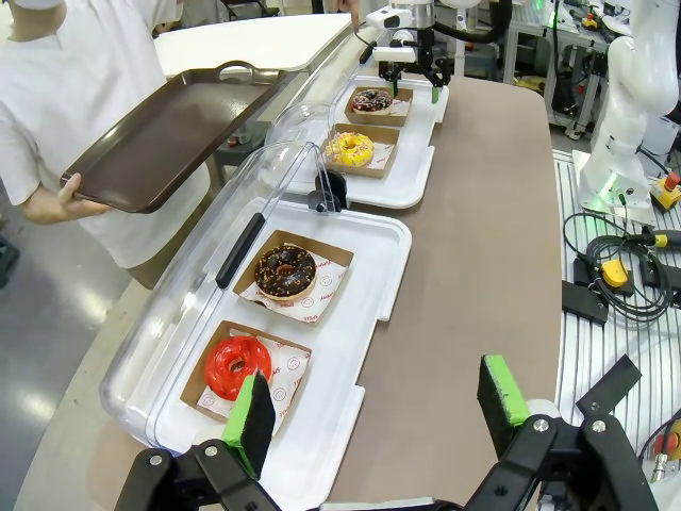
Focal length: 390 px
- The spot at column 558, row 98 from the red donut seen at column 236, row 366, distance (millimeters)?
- ~2589 millimeters
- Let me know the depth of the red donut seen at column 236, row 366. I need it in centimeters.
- ~47.9 centimeters
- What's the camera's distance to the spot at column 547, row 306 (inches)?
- ~20.4 inches
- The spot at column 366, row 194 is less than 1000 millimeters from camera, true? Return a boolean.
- true
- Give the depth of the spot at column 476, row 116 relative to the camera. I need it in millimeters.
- ~816 millimeters
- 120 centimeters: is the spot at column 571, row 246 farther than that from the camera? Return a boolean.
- false
